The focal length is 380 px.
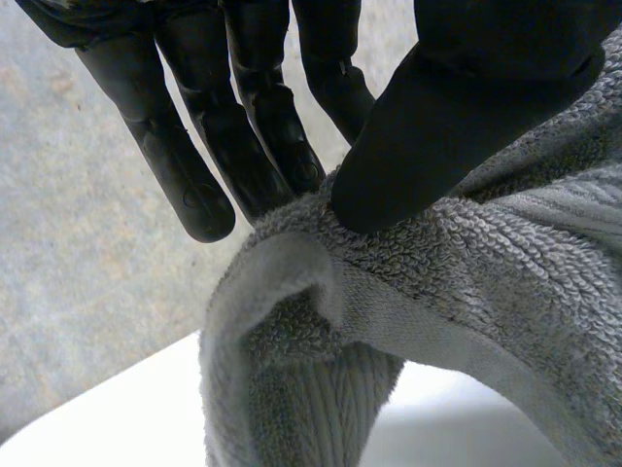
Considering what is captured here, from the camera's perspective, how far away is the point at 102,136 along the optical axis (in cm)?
54.8

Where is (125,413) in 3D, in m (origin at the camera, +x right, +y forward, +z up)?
(-0.228, 0.463, -0.217)

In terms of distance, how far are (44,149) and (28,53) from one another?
0.125 metres

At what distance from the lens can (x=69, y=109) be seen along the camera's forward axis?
1.741ft

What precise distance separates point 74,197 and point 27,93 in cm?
14.7

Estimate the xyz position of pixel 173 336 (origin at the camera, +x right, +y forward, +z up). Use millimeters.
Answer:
(-222, 610, -159)

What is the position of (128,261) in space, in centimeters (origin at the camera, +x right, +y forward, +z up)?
(-27.8, 57.8, -3.7)

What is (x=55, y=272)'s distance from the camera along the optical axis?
1.798 ft

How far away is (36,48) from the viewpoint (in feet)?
1.674

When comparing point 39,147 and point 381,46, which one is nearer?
point 39,147

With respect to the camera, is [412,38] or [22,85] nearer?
[22,85]

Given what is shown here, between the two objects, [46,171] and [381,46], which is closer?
[46,171]

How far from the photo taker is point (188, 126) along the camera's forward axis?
0.585m

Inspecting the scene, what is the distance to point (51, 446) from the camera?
0.470 m

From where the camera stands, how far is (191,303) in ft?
2.014

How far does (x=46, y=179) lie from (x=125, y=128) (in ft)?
0.425

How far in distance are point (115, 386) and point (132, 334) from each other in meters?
0.078

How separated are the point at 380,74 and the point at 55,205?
0.559 metres

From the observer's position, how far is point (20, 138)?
1.694 feet

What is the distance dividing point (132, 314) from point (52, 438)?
0.591ft

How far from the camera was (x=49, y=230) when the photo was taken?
53.9 centimetres
